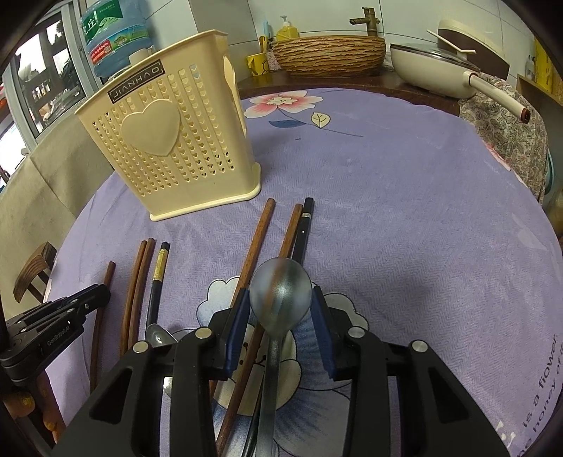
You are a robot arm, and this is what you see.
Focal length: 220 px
[request] What depth would a depth sensor at the camera report for the metal spoon at (280,292)? Roughly is fine.
[reply] About 115 mm
[request] distance camera the point at (162,229)
Roughly is fine.
[reply] About 204 mm
[request] Identify the one closer to the camera: the point at (163,184) or the point at (371,359).
[reply] The point at (371,359)
[request] What's the camera's distance to the point at (358,182)? Roughly is fine.
[reply] About 190 mm
